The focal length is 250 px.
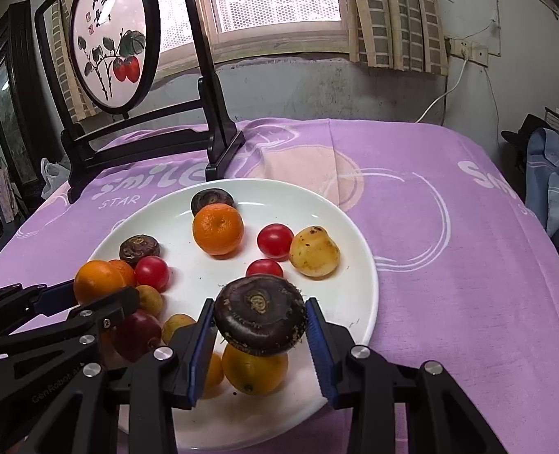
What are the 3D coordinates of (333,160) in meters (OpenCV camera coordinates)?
(0.069, -0.084, 0.306)

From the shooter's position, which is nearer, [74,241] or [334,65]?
[74,241]

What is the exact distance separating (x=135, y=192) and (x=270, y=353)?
0.331m

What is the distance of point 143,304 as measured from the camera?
16.4 cm

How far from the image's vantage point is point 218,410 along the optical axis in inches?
4.72

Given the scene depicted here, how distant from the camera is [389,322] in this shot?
155mm

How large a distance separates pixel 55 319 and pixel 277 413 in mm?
249

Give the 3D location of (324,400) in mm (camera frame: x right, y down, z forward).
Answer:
(24, 85, 102)

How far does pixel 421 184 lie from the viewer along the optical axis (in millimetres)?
258

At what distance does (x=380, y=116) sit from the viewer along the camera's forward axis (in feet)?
2.807

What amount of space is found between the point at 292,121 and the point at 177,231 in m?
0.338

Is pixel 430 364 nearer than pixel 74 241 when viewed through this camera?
Yes

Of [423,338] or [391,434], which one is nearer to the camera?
[391,434]

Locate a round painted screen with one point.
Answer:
(110,43)

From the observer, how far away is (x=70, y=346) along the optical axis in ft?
0.198

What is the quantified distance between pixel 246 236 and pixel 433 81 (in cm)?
94.3

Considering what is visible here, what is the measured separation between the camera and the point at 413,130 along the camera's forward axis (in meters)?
0.371

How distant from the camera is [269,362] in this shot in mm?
116

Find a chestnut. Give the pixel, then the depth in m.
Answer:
(260, 318), 0.101 m
